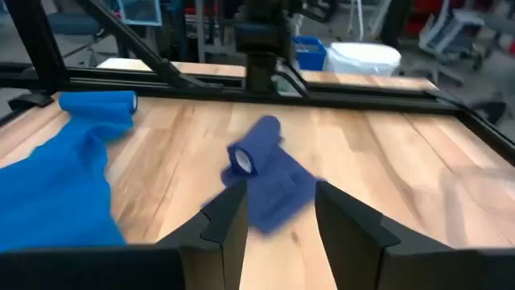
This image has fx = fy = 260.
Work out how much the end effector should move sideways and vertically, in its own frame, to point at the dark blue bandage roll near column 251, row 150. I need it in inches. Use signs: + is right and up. [-0.8, -2.1]
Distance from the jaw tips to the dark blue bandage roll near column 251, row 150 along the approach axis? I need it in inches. 7.1
